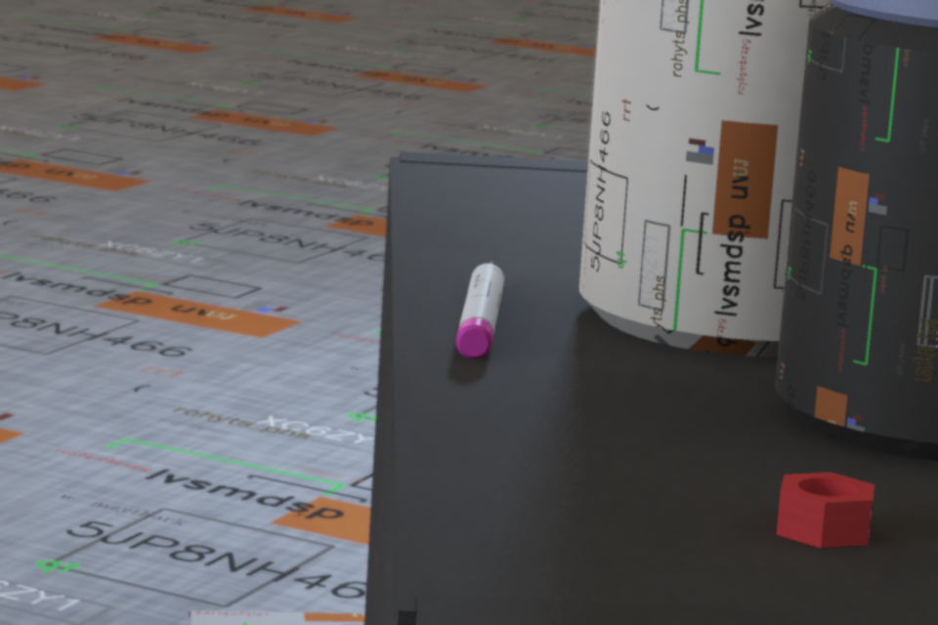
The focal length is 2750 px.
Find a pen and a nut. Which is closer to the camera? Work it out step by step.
Pen: at (480, 312), depth ≈ 71.8 cm
Nut: at (825, 510), depth ≈ 57.4 cm
Depths: 57.4 < 71.8
Answer: nut
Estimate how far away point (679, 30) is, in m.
0.708
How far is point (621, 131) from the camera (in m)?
0.727
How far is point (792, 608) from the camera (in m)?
0.539
